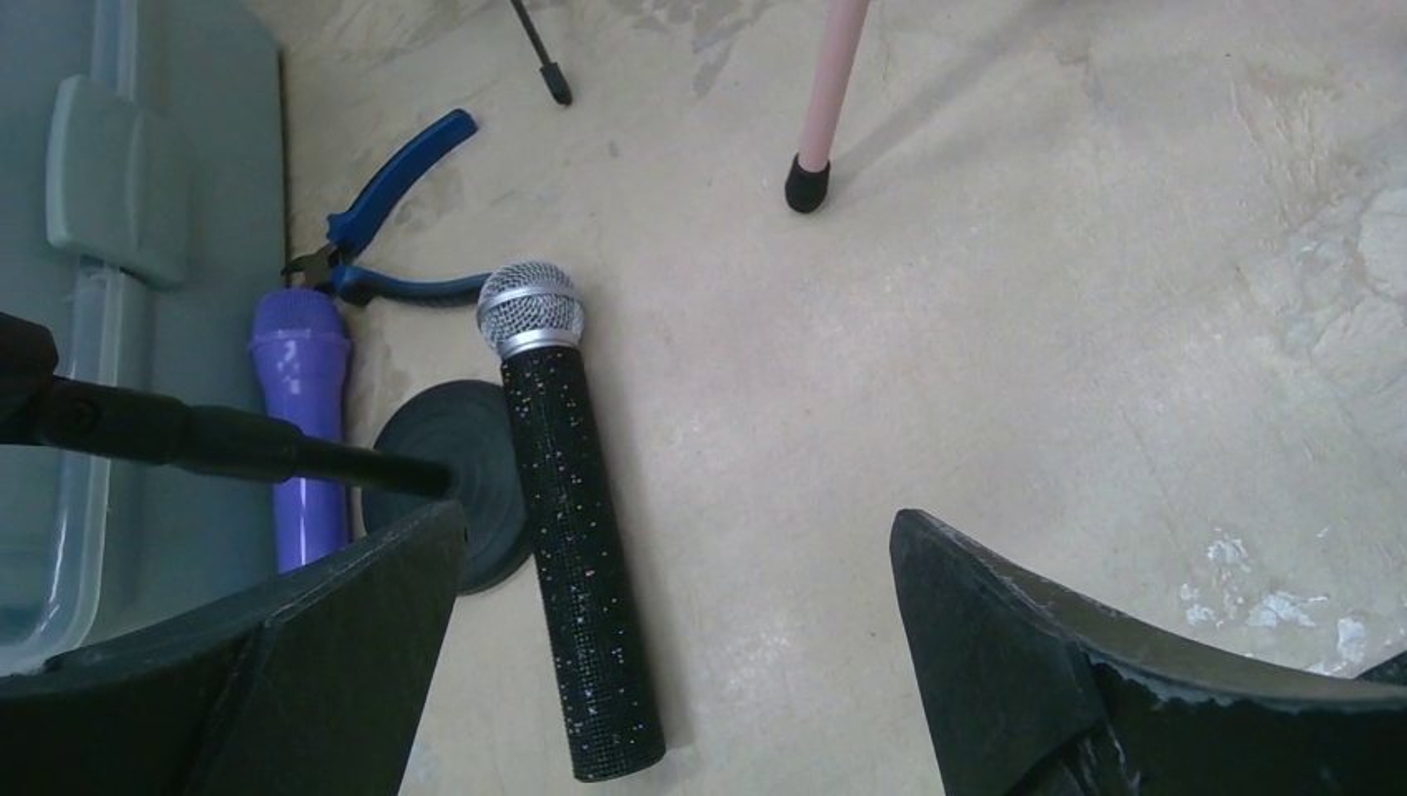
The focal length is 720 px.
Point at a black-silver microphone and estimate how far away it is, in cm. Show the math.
Pixel: (530, 302)
Edges: (528, 528), (613, 510)
Size in the image = √((613 − 528)² + (528 − 510)²) = 87 px
True size ≈ 3.7 cm
Depth = focal length × true size ÷ size in the image = 720 × 3.7 ÷ 87 = 30.6 cm
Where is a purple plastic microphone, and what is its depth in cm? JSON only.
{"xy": [301, 344], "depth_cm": 37.5}
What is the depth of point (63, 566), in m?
0.282
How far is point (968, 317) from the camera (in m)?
0.310
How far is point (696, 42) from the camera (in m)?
0.389
